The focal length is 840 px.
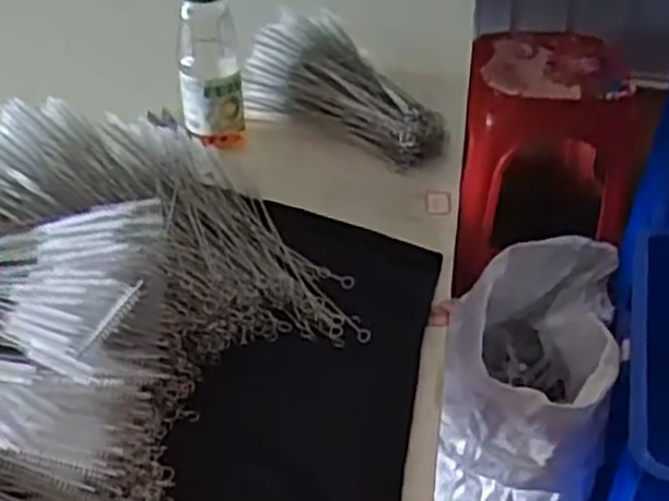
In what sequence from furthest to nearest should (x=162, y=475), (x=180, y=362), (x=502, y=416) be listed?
1. (x=502, y=416)
2. (x=180, y=362)
3. (x=162, y=475)

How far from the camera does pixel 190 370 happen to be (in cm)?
59.9

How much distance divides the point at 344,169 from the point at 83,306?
451mm

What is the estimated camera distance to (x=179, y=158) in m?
0.776

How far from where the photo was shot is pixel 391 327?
64.3cm

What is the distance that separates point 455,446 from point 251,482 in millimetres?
392

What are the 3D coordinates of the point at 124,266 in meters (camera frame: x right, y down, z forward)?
(-0.122, 0.010, 0.491)

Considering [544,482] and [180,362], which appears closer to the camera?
[180,362]

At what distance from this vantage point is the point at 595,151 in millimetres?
1540

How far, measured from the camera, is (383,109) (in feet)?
2.743

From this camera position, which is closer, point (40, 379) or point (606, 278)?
point (40, 379)

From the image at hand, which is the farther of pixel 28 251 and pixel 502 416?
pixel 502 416

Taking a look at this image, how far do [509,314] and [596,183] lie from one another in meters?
0.640

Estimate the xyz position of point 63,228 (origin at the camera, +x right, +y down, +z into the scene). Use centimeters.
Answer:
(-16.7, -1.3, 52.7)

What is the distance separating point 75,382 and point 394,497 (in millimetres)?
245

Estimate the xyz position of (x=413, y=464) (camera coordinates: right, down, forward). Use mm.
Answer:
(56, 152, 586)

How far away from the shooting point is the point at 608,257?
3.664 feet

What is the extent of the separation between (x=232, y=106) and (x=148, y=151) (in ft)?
0.394

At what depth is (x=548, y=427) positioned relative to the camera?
798mm

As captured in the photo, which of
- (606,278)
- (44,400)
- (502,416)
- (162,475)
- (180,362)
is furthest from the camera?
(606,278)

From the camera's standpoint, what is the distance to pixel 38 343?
17.94 inches

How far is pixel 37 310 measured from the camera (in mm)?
475

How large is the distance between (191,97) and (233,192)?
111 millimetres
